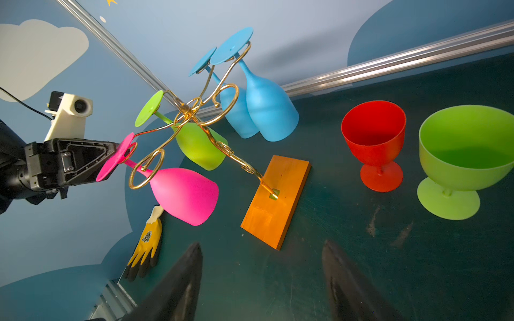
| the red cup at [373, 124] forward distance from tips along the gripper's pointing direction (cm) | 24.1 |
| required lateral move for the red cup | right |
